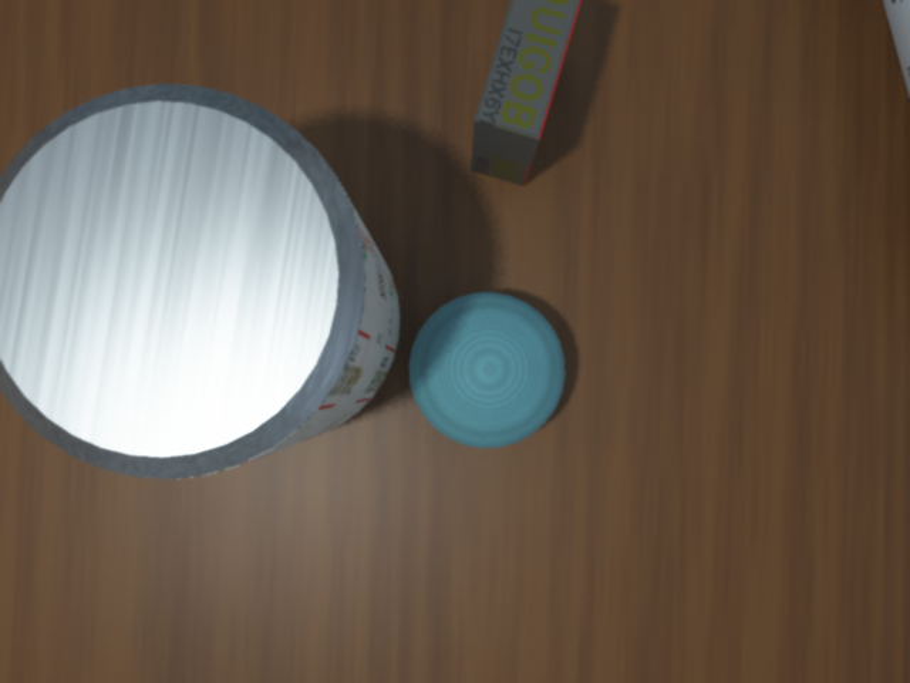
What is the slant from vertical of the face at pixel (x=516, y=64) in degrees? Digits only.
90
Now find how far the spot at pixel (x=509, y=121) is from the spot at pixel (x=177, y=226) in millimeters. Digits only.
92
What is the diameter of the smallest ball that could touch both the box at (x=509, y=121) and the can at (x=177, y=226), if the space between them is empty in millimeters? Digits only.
34
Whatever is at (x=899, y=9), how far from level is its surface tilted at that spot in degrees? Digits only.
88
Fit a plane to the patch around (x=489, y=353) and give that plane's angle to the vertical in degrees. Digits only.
80
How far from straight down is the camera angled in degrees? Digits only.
2
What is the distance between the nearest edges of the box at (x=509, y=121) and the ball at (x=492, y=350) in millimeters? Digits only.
32
